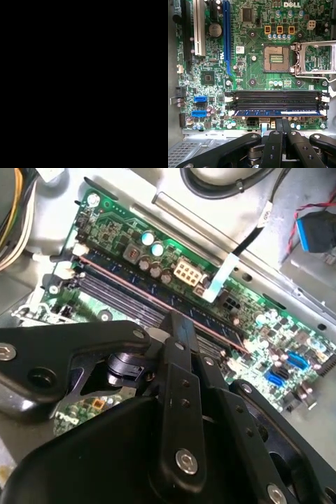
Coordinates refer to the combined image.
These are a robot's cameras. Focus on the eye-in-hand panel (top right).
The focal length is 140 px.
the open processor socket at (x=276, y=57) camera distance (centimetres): 21.9
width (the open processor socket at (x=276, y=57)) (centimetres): 4.0
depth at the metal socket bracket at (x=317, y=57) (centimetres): 22.2
